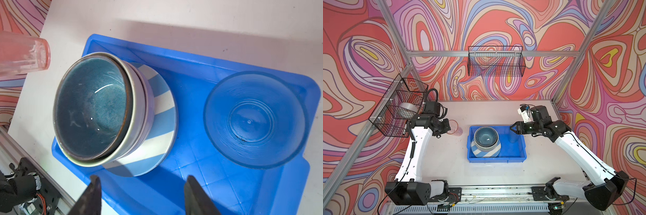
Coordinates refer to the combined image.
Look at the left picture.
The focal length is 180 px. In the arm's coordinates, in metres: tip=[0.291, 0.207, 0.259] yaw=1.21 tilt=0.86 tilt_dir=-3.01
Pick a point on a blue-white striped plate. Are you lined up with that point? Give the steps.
Blue-white striped plate: at (160, 102)
Spot straight below the gripper: (210, 151)
Offset right in the image ≈ -0.071 m
Offset up in the image ≈ 0.078 m
Image right, in the arm's axes = (cos(yaw), sin(yaw)) = (cos(1.21), sin(1.21)) = (0.353, 0.936)
Image up, in the arm's axes = (-sin(yaw), cos(yaw)) = (-0.936, 0.353)
Move = offset right × image right + offset up × image up = -0.071 × (0.353, 0.936) + 0.078 × (-0.936, 0.353) = (-0.098, -0.039) m
Goal = tip + move = (0.291, 0.207) + (-0.098, -0.039) = (0.193, 0.168) m
Distance to move = √((-0.098)² + (-0.039)²) = 0.105 m
Lined up (within 0.02 m)? 0.105 ≥ 0.02, so no
